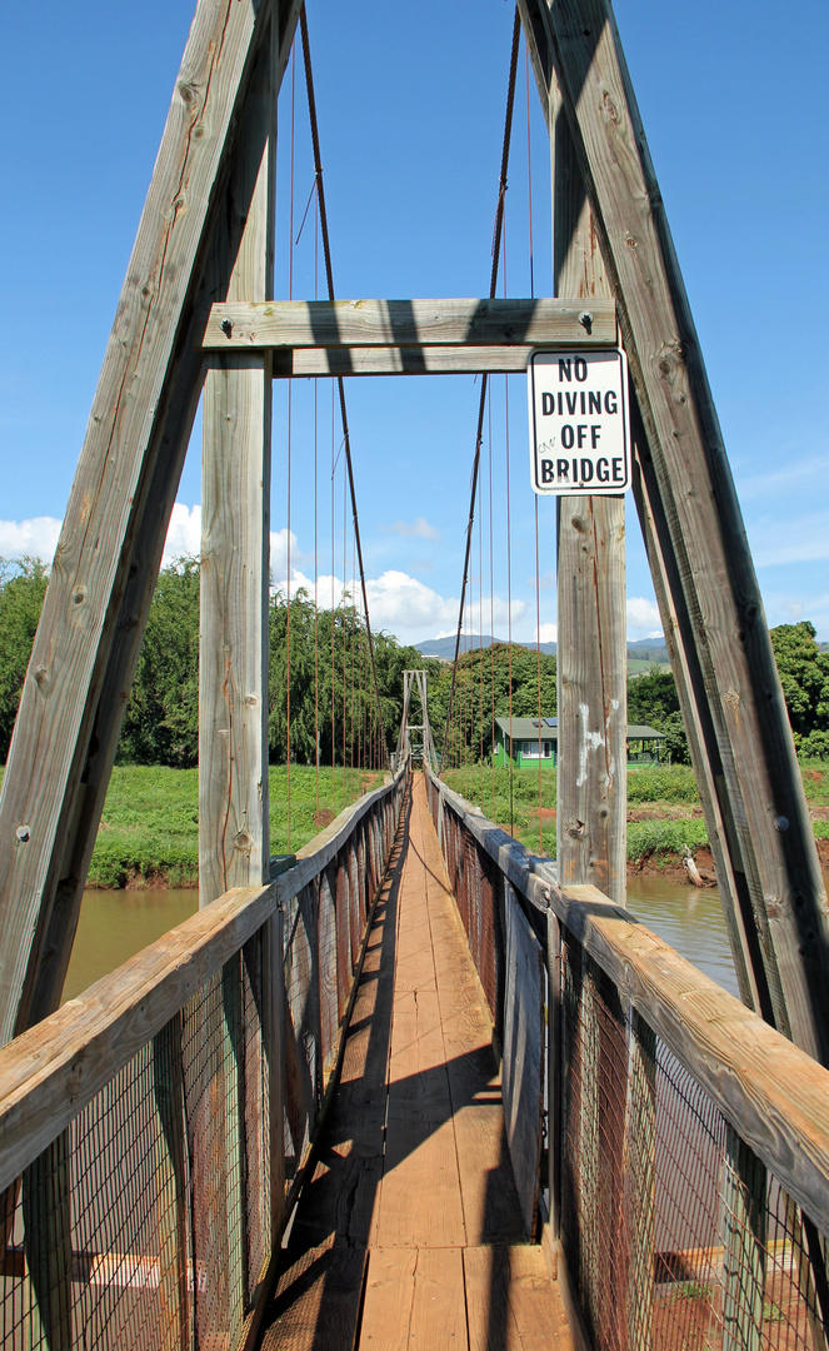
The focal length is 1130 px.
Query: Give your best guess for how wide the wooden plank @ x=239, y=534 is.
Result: 0.6ft.
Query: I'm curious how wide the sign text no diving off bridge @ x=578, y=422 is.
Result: 1.0ft.
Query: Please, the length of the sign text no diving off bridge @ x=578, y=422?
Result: 1.4ft.
